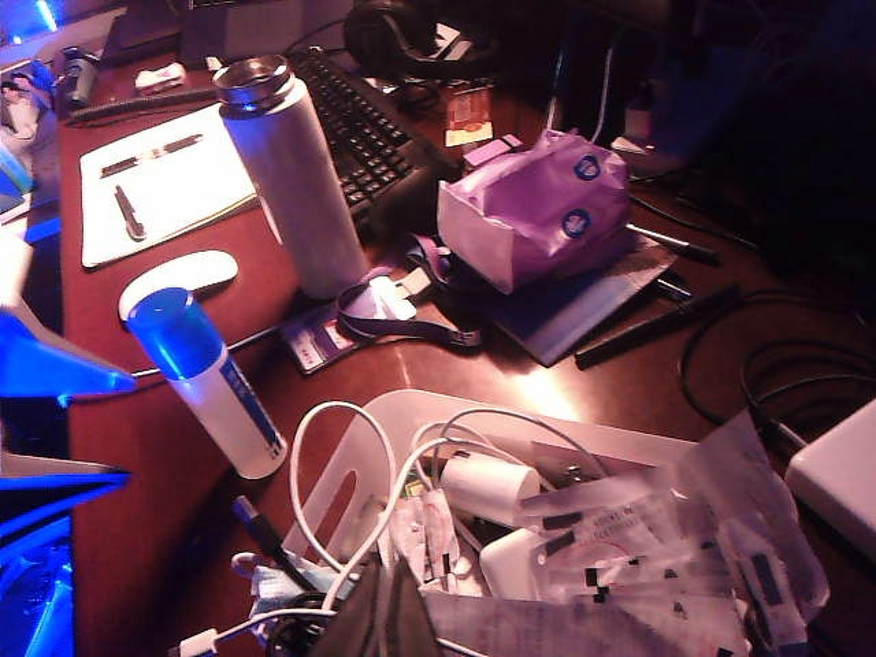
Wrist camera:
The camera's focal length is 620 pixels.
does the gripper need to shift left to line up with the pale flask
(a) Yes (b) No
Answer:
a
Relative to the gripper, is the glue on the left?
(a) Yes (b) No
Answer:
a
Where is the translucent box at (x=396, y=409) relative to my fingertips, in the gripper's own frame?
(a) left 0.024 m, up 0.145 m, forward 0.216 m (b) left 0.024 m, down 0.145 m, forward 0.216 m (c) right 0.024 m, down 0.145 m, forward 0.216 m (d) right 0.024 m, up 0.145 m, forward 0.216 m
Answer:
b
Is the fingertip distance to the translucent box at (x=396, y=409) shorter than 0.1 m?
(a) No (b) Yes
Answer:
a
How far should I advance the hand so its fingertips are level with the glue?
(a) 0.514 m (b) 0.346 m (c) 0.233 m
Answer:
c
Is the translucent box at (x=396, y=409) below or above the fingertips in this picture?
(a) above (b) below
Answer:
a
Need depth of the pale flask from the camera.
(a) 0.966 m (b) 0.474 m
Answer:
b
